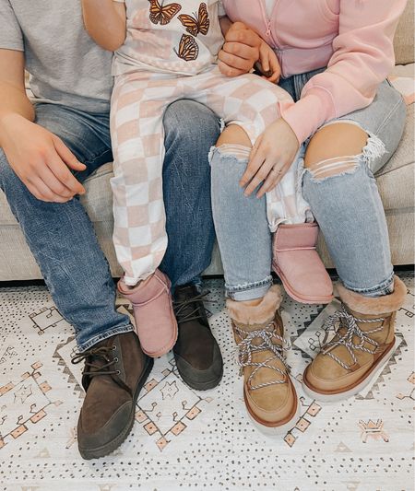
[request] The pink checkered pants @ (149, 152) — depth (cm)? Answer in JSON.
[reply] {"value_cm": 124.1}
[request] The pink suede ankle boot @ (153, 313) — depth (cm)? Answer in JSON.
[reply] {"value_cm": 132.1}
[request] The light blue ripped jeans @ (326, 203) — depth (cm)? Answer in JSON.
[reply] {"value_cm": 117.6}
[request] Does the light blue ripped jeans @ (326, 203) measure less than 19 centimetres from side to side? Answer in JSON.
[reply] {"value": false}
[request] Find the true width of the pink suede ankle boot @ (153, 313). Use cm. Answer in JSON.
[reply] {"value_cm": 7.5}
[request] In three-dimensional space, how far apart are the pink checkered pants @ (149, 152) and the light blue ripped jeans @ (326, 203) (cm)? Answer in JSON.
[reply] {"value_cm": 32.4}
